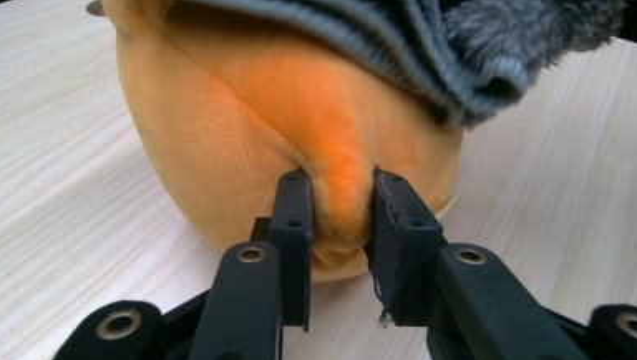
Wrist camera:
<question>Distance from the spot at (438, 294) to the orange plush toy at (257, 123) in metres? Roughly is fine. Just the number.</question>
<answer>0.07</answer>
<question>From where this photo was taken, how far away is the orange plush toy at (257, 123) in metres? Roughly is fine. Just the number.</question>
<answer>0.11</answer>
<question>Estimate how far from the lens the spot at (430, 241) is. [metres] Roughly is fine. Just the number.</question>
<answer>0.07</answer>
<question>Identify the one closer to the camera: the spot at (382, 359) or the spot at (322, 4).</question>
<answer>spot at (322, 4)</answer>
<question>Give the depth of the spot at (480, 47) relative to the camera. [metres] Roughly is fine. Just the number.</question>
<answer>0.12</answer>
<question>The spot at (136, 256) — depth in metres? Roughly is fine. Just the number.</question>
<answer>0.17</answer>
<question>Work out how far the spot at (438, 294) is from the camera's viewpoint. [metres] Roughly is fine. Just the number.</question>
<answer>0.07</answer>
